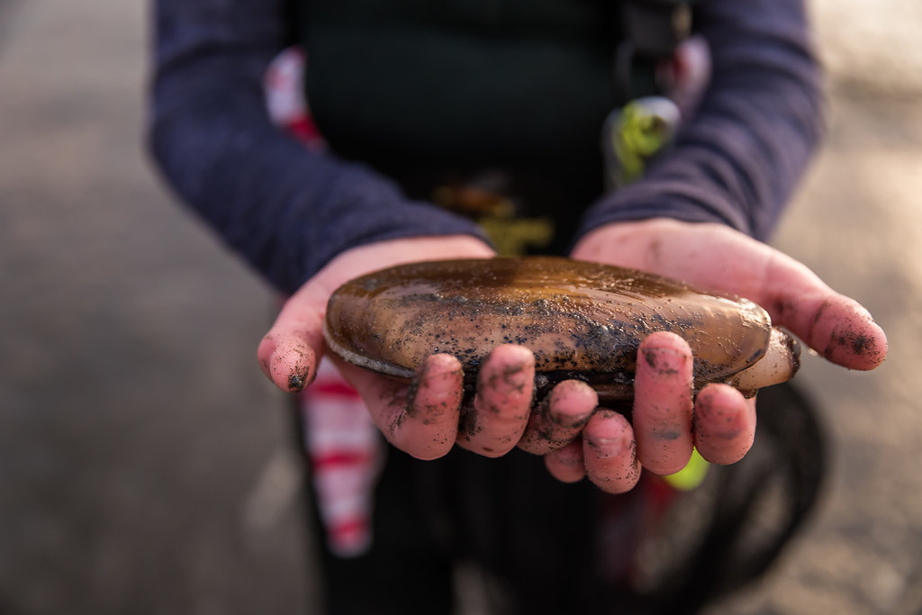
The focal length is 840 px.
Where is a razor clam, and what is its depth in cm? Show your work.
Position in the image: (552, 322)
Edge pixels: (328, 308), (792, 338)
Size in the image = √((792 - 328)² + (338 - 308)²) = 465 px
Physical size ≈ 14.0 cm
Distance from the camera = focal length · physical size / size in the image = 840 · 14.0 / 465 = 25.3 cm
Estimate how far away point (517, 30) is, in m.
0.356
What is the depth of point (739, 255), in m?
0.271
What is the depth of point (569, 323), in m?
0.251
